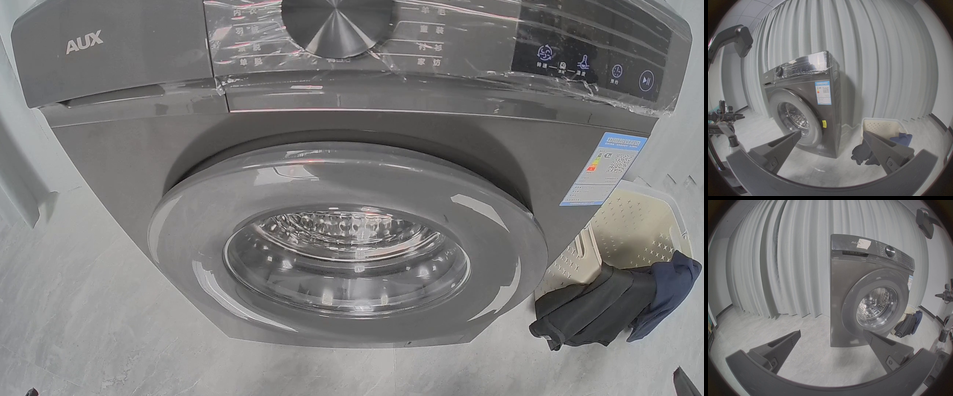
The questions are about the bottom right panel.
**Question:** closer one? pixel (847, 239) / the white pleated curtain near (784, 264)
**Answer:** Pixel (847, 239).

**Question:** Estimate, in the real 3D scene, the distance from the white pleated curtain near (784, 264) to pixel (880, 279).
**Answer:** 100.2 cm.

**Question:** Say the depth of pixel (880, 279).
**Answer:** 26.7 cm.

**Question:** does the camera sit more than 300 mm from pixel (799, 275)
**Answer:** Yes.

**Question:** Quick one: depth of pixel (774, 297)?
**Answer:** 83.1 cm.

